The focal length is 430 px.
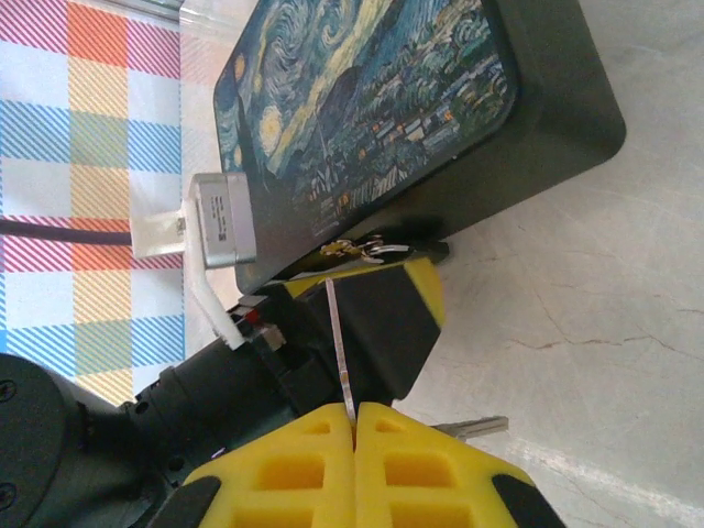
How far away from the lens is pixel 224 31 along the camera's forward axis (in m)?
0.56

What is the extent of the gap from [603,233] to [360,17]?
147mm

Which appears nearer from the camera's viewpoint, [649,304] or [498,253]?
[649,304]

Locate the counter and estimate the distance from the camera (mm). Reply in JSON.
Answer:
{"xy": [572, 309], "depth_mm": 205}

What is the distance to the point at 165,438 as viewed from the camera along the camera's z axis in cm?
17.4

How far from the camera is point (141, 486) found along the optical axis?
162 mm

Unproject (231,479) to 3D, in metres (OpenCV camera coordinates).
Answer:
(-0.017, 0.032, 0.064)

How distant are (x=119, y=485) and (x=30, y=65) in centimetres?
77.4

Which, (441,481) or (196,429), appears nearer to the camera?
(441,481)

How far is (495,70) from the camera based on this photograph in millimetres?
138

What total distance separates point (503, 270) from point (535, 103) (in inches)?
4.50

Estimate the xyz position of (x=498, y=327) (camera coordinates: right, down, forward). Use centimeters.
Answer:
(8.4, 3.4, 23.8)

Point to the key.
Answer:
(342, 352)

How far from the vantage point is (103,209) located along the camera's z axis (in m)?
0.73

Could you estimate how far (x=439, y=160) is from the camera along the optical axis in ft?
0.52

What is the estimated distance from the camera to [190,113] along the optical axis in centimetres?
69.3

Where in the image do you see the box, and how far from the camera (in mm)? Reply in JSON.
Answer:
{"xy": [374, 99], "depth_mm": 188}

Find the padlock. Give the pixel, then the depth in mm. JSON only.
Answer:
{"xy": [373, 249], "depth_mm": 237}

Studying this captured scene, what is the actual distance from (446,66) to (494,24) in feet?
0.07

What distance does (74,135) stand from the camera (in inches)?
27.71

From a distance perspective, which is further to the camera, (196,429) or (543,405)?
(543,405)
